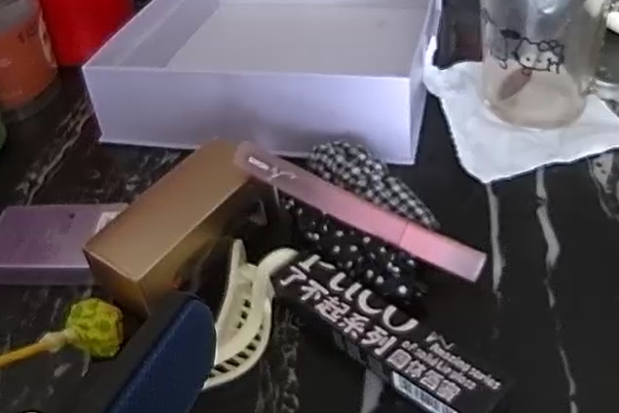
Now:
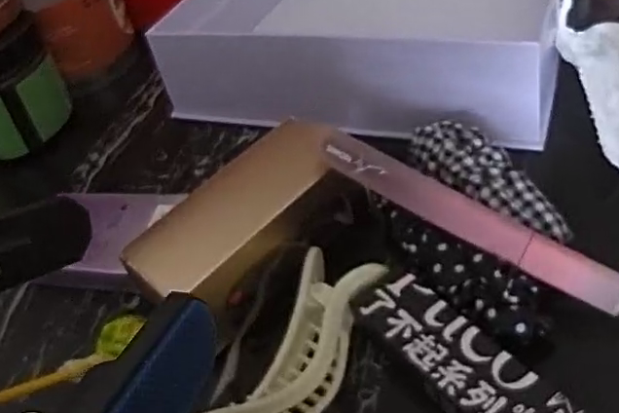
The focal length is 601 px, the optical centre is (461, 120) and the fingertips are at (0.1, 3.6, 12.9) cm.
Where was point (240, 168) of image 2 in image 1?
[176, 179]
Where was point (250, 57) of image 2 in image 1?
[167, 90]
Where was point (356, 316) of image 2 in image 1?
[276, 288]
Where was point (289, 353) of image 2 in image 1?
[227, 317]
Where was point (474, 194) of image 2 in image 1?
[362, 194]
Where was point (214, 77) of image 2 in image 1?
[137, 106]
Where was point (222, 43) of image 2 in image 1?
[143, 77]
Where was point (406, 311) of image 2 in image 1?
[315, 280]
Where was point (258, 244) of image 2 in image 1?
[193, 239]
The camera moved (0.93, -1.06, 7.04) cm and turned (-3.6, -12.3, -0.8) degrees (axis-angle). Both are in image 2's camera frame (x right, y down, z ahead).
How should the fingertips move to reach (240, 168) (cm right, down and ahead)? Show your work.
Same point in image 1: (176, 179)
Lens distortion: too large to triangulate
Estimated depth ≈ 23.5 cm
Right of the camera ≈ -9.1 cm
Down from the camera ≈ 2.0 cm
Offset = (right, down, depth) − fingertips = (-9.1, 2.0, 23.5) − (0.1, 3.6, 12.9) = (-9.2, -1.6, 10.6) cm
Between the fingers? no
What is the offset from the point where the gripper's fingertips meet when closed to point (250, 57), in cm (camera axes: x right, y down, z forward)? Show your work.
Same point in image 1: (167, 90)
Lens distortion: too large to triangulate
Estimated depth ≈ 29.4 cm
Right of the camera ≈ -10.8 cm
Down from the camera ≈ -3.2 cm
Offset = (right, down, depth) − fingertips = (-10.8, -3.2, 29.4) − (0.1, 3.6, 12.9) = (-10.9, -6.8, 16.5) cm
Between the fingers? no
